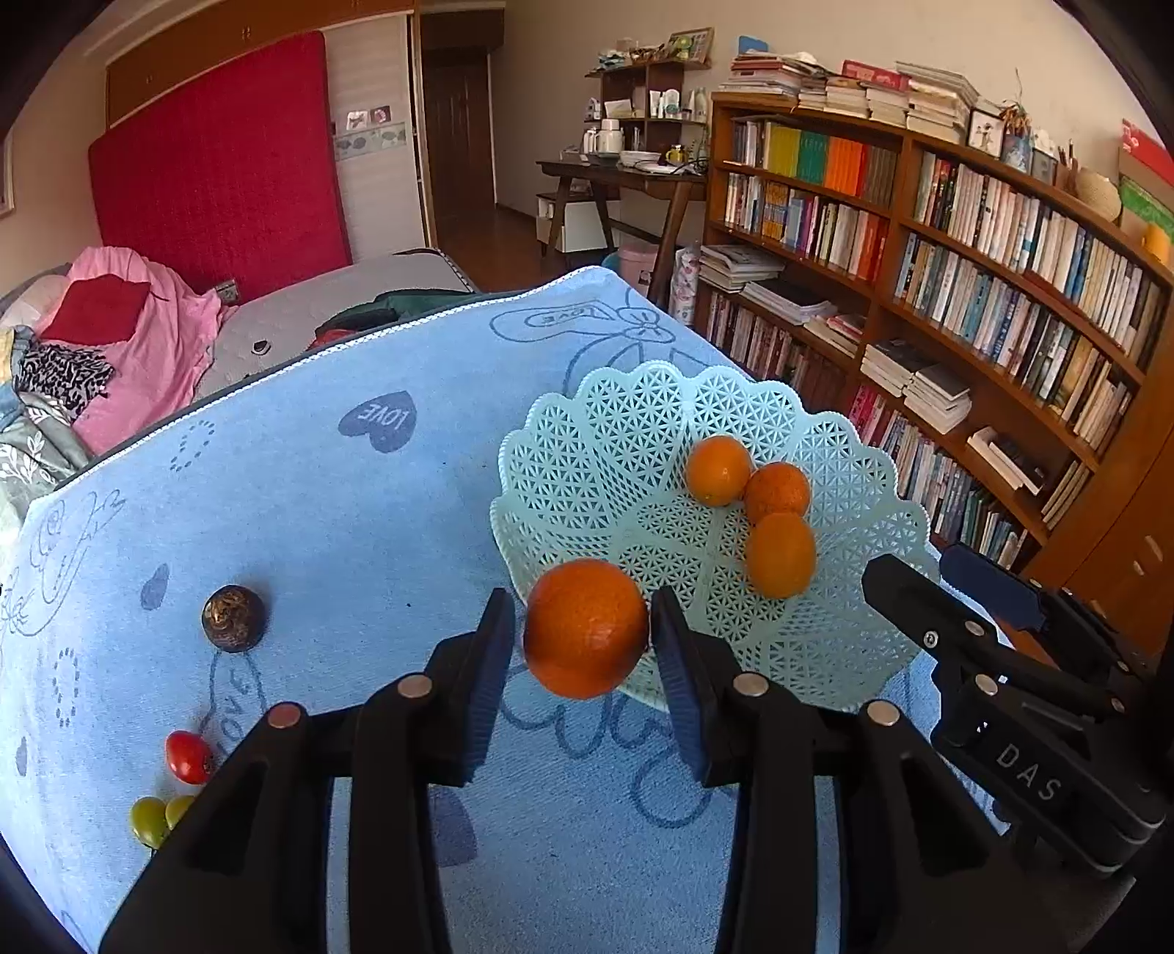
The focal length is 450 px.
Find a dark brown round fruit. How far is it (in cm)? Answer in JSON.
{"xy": [233, 618], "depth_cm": 17.9}
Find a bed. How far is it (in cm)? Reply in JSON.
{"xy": [275, 324], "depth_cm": 133.4}
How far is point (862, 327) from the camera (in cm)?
119.4
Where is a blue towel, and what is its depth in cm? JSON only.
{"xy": [331, 514], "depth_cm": 25.3}
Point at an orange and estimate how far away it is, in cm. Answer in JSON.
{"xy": [585, 628], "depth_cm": 10.1}
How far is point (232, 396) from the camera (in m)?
0.356
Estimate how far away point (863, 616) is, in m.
0.178
